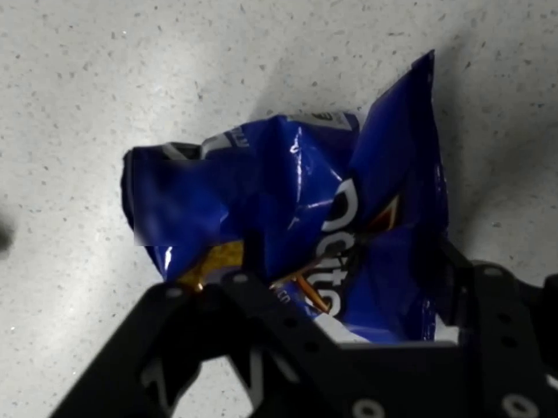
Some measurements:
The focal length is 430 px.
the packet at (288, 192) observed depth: 15.6cm.
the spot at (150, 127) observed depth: 20.8cm.
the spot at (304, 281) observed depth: 16.6cm.
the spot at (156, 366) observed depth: 9.0cm.
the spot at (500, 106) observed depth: 19.1cm.
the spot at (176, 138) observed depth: 20.8cm.
